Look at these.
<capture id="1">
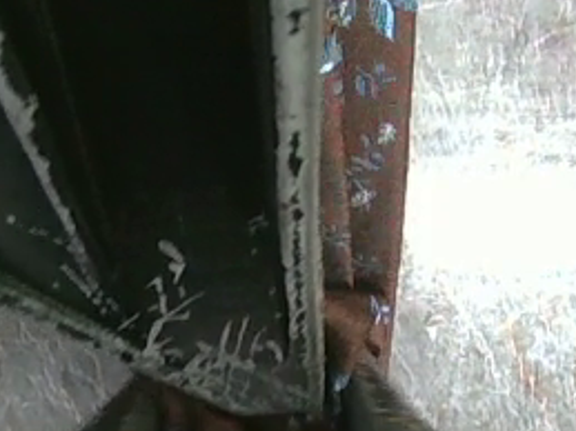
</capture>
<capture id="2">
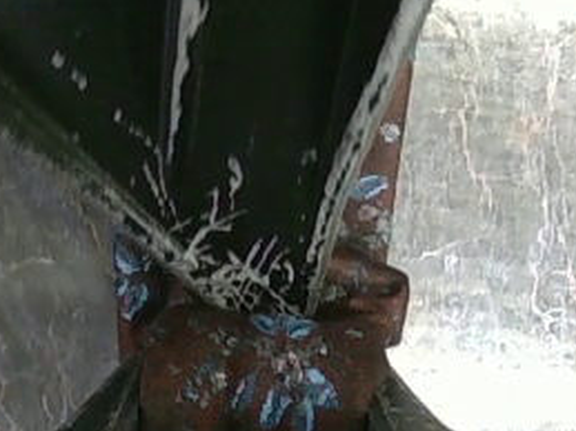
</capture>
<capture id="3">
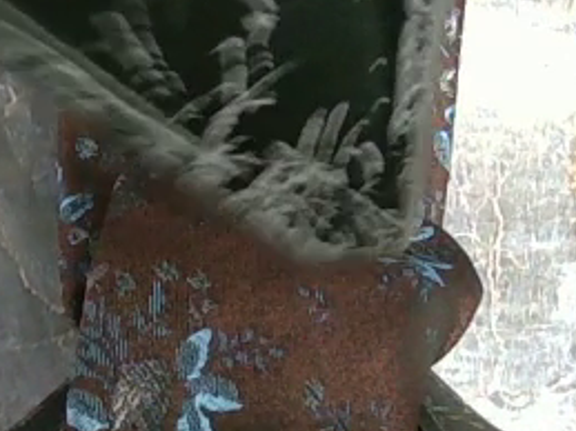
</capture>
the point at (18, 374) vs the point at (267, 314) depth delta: 4.9 cm
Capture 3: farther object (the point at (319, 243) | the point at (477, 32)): The point at (477, 32)
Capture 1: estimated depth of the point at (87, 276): 9.6 cm
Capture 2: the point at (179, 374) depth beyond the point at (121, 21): 2.2 cm
